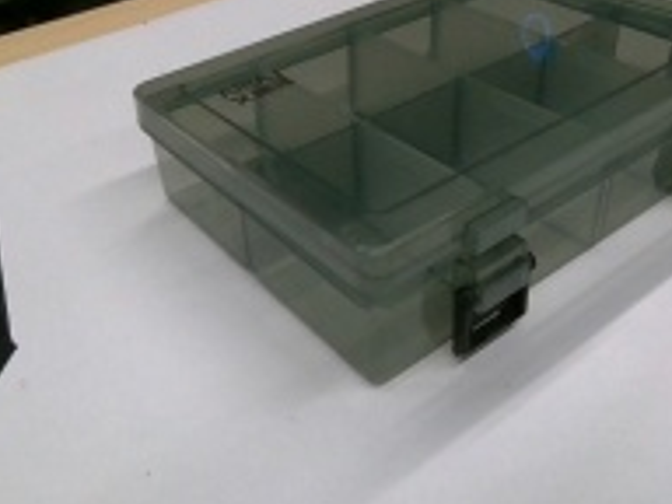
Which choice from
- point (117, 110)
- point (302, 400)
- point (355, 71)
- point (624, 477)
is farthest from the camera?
point (117, 110)

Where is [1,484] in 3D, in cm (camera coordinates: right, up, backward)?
(-8.5, -5.9, -19.6)

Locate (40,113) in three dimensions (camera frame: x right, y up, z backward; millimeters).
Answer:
(-139, 65, -350)

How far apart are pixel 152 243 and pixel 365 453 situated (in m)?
0.116

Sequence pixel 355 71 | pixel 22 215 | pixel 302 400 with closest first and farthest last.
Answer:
pixel 302 400
pixel 22 215
pixel 355 71

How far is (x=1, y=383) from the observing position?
0.730 feet

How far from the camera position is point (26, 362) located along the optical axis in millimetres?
229

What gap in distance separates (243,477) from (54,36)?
0.372m

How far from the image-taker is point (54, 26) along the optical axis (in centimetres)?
48.5

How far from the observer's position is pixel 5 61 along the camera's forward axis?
17.49 inches

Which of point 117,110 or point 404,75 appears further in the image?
point 117,110

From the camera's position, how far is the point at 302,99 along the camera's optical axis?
0.854 ft

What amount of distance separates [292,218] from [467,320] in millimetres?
54

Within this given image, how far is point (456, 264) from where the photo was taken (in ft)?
0.665

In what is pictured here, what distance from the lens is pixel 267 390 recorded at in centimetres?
21.7

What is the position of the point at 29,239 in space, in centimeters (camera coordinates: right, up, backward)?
(-11.2, 0.5, -27.5)

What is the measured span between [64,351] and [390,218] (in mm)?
110

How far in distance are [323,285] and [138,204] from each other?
11.0 centimetres

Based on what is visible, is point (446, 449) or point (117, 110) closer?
point (446, 449)

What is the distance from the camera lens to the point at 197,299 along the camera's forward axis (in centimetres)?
24.7

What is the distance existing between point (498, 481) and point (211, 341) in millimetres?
92

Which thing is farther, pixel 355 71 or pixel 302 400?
pixel 355 71

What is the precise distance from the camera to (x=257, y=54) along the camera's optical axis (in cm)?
29.0
